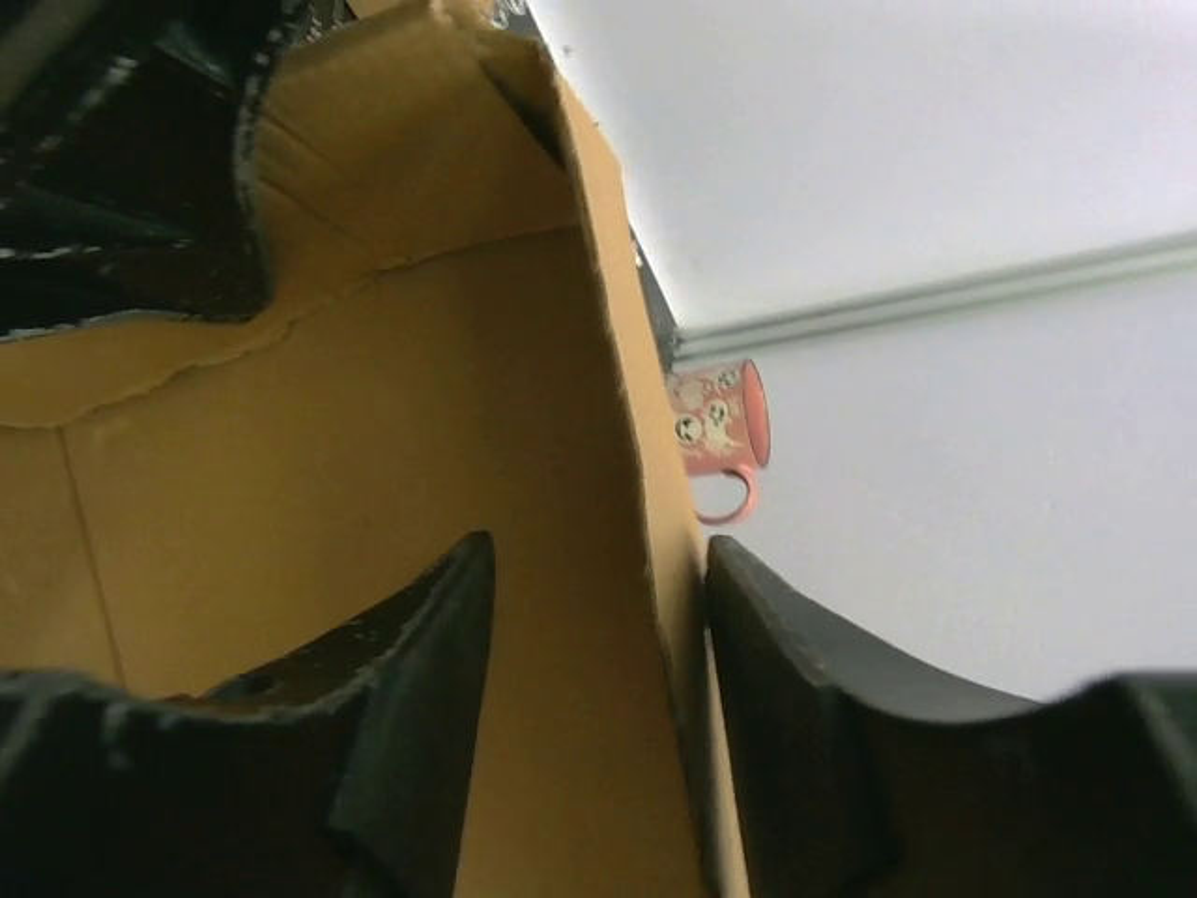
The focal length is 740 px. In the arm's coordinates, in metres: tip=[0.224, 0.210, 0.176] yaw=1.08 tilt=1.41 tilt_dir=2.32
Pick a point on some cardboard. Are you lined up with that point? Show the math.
Cardboard: pixel (221, 491)
Where the gripper would land if lowered straight down: (352, 580)
Gap right in the picture: about -0.016 m
Gap up in the picture: about 0.023 m
Picture right, in the arm's axes = (cos(yaw), sin(yaw)) = (cos(1.08), sin(1.08)) = (0.471, 0.882)
Picture up, in the arm's axes = (-sin(yaw), cos(yaw)) = (-0.882, 0.471)
Move = gap right * picture right + gap up * picture up = -0.016 * (0.471, 0.882) + 0.023 * (-0.882, 0.471) = (-0.028, -0.003) m
Goal = tip + move = (0.224, 0.210) + (-0.028, -0.003) = (0.196, 0.207) m
Distance to move = sqrt((-0.028)^2 + (-0.003)^2) = 0.028 m
Lined up (within 0.02 m)? 0.028 >= 0.02, so no
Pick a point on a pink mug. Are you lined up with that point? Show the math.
Pink mug: pixel (721, 412)
Where the gripper would land if lowered straight down: (352, 580)
Gap right in the picture: about 0.359 m
Gap up in the picture: about 0.181 m
Picture right, in the arm's axes = (cos(yaw), sin(yaw)) = (cos(1.08), sin(1.08)) = (0.471, 0.882)
Picture up, in the arm's axes = (-sin(yaw), cos(yaw)) = (-0.882, 0.471)
Move = gap right * picture right + gap up * picture up = 0.359 * (0.471, 0.882) + 0.181 * (-0.882, 0.471) = (0.009, 0.402) m
Goal = tip + move = (0.224, 0.210) + (0.009, 0.402) = (0.233, 0.612) m
Distance to move = sqrt(0.009^2 + 0.402^2) = 0.402 m
Lined up (within 0.02 m)? 0.402 >= 0.02, so no
